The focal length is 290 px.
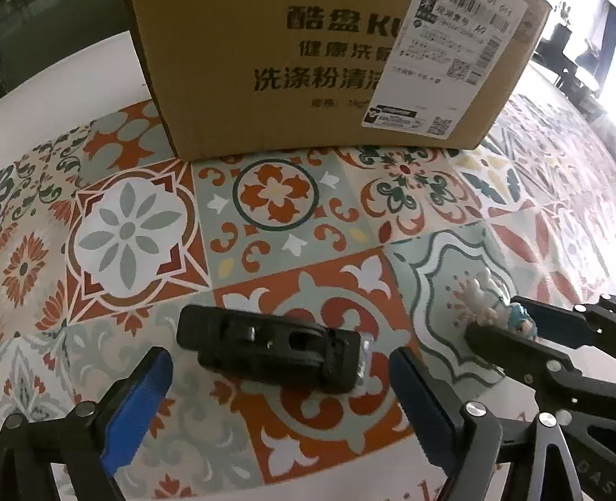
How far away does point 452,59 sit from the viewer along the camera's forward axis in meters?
0.125

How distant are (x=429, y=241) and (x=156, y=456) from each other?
0.192 metres

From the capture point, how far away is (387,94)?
0.149 metres

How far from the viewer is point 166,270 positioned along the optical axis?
14.0cm

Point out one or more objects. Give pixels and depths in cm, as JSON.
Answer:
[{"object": "black flashlight", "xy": [274, 356], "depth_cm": 8.6}, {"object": "figurine", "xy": [495, 304], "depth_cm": 12.2}, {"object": "large brown cardboard box", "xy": [331, 55], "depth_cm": 12.1}]

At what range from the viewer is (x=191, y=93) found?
0.124 m

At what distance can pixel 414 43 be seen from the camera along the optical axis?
0.383 ft

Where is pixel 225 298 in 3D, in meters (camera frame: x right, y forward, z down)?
(-0.041, 0.137, 0.024)

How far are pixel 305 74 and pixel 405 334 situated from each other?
14.3 cm

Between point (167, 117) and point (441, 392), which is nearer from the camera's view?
point (441, 392)

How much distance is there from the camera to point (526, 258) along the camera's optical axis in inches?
6.81

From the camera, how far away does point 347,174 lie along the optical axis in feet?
0.595

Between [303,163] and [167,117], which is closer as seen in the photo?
[167,117]

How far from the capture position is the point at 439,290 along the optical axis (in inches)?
6.02

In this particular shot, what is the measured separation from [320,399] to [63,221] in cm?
19.9

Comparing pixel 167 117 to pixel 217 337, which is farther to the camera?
pixel 167 117

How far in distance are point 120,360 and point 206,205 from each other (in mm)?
99

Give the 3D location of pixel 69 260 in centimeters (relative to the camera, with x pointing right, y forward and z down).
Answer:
(-14.7, 13.5, 0.3)
